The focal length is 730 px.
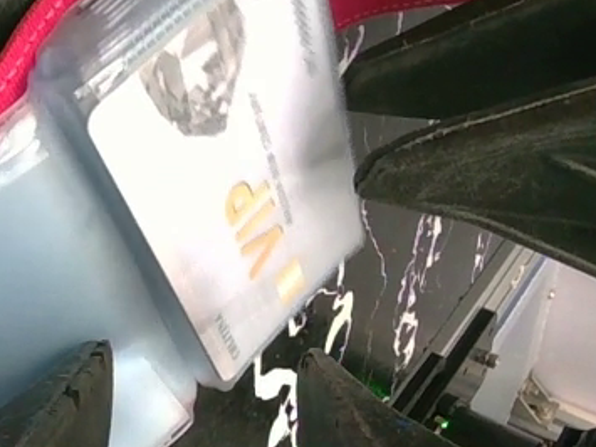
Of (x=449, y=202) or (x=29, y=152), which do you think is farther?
(x=449, y=202)

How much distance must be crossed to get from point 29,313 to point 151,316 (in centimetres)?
3.3

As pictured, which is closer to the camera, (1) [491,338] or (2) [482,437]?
(2) [482,437]

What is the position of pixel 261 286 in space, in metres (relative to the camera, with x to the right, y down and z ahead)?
(-0.009, 0.015, 0.166)

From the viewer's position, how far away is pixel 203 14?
0.400ft

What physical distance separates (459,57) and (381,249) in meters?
0.141

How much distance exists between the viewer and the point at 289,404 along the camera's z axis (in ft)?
0.869

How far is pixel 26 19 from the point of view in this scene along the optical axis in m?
0.116

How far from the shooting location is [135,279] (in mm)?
135

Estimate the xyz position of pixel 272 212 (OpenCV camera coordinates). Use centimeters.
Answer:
(-0.6, -0.2, 15.9)

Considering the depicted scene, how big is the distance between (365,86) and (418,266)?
19.1cm

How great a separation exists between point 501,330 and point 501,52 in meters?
0.417

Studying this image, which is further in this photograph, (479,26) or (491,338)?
(491,338)

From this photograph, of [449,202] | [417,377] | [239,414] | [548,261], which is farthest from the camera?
[548,261]

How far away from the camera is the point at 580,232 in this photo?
0.173m

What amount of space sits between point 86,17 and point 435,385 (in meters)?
0.369

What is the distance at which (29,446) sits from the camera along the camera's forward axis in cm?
8.7

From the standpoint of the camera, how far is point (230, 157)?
140 mm

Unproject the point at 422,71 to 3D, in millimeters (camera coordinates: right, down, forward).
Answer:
(26, -33, 163)

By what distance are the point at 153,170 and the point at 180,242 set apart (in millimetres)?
18

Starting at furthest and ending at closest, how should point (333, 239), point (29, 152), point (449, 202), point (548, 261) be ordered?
point (548, 261) → point (333, 239) → point (449, 202) → point (29, 152)

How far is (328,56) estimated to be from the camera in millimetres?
156

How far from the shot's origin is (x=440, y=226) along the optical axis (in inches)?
13.91
